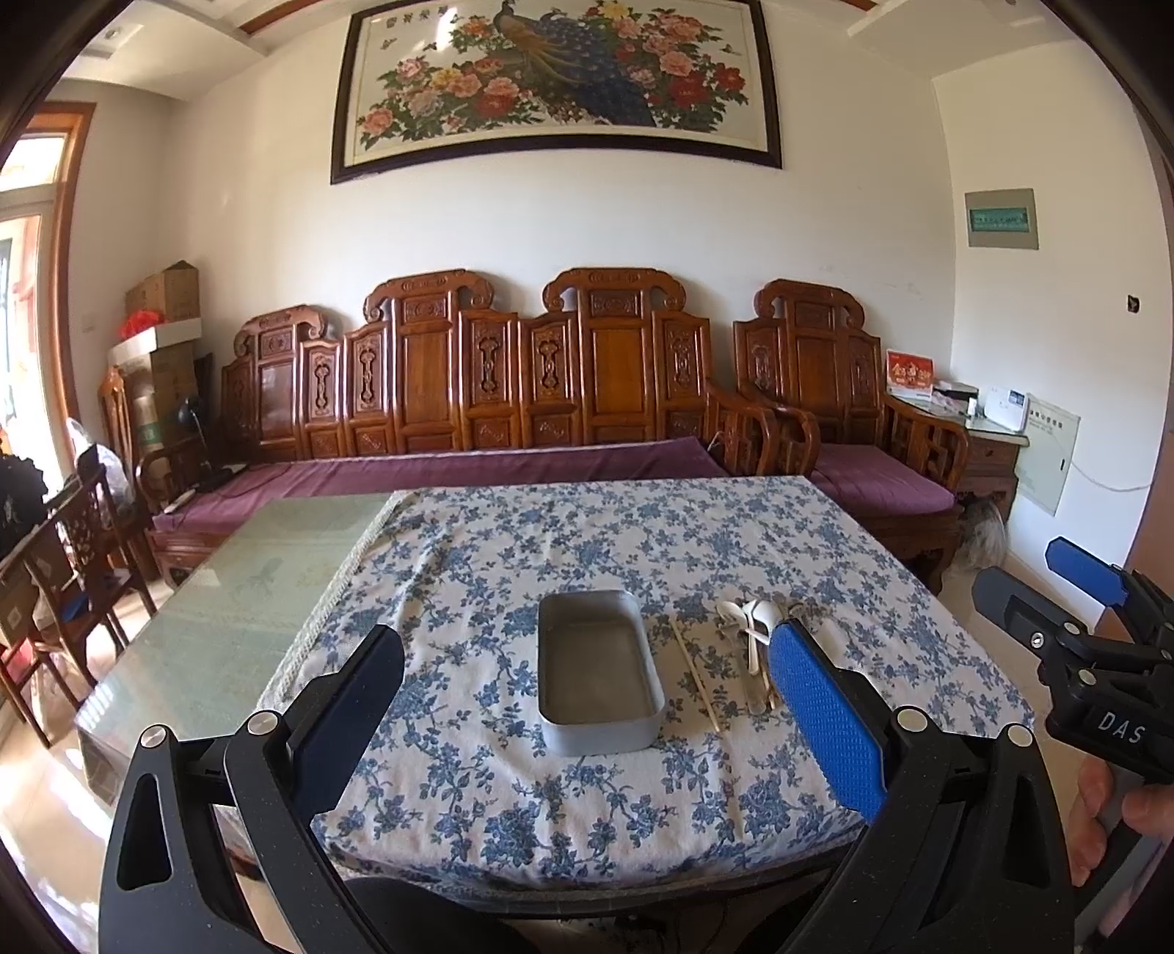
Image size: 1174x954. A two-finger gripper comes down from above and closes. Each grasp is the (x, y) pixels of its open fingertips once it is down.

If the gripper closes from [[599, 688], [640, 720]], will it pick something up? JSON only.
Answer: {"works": false, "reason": "misses"}

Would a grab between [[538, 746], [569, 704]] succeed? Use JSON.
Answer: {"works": false, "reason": "off_balance"}

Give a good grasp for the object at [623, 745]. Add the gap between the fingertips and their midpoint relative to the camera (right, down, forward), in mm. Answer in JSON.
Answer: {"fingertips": [[594, 721], [633, 760]], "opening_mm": 61, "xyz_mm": [26, 231, 387]}

